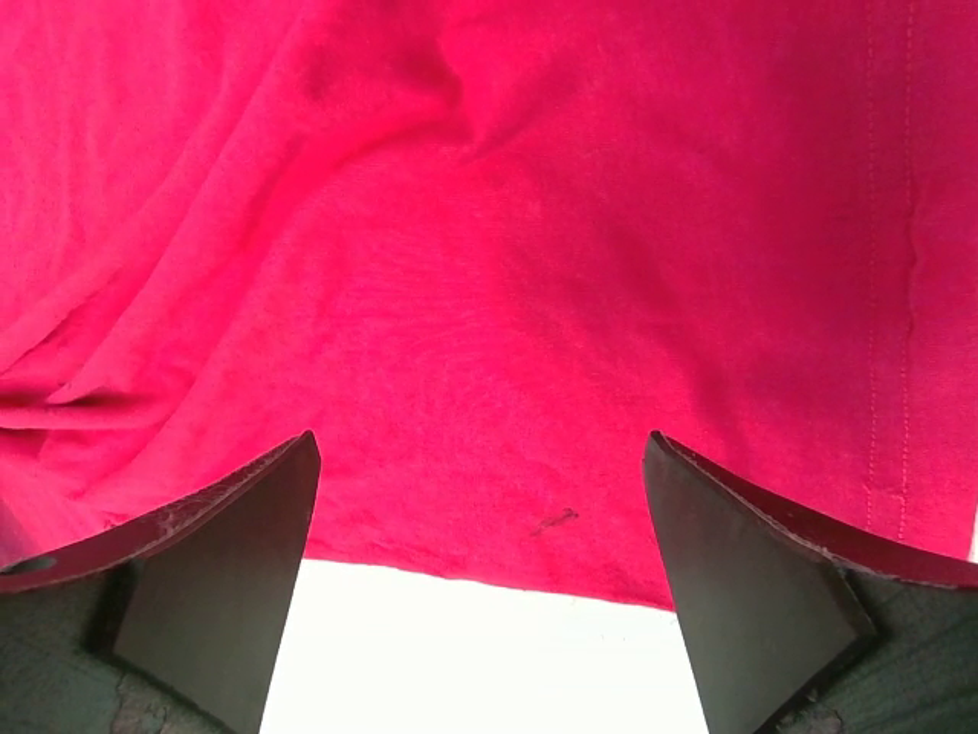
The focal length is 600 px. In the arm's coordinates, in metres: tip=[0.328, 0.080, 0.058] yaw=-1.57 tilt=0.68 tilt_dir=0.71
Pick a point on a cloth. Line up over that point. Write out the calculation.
Cloth: pixel (477, 240)
Spot straight below the gripper: (548, 387)
Gap right in the image ≈ -0.023 m
Gap up in the image ≈ 0.044 m
Image right, in the arm's axes = (cos(yaw), sin(yaw)) = (cos(-1.57), sin(-1.57)) = (0.001, -1.000)
Image up, in the arm's axes = (-sin(yaw), cos(yaw)) = (1.000, 0.001)
Move = gap right × image right + gap up × image up = -0.023 × (0.001, -1.000) + 0.044 × (1.000, 0.001) = (0.044, 0.023) m
Goal = tip + move = (0.328, 0.080) + (0.044, 0.023) = (0.372, 0.103) m
Distance to move = √(0.044² + 0.023²) = 0.050 m
Lined up to begin with (within 0.02 m)? 0.050 ≥ 0.02, so no
